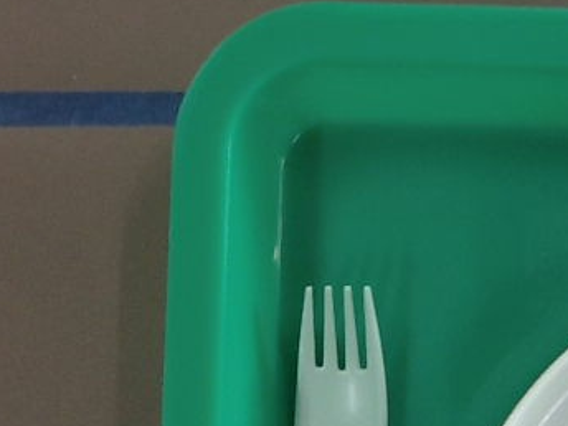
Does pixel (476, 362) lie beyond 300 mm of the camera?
No.

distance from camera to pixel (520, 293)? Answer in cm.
20.9 cm.

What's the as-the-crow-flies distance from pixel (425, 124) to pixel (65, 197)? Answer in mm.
103 mm.

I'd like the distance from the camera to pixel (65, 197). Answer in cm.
22.6 cm.

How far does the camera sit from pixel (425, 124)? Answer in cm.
21.4 cm.

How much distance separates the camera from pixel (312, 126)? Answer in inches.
8.5 in.

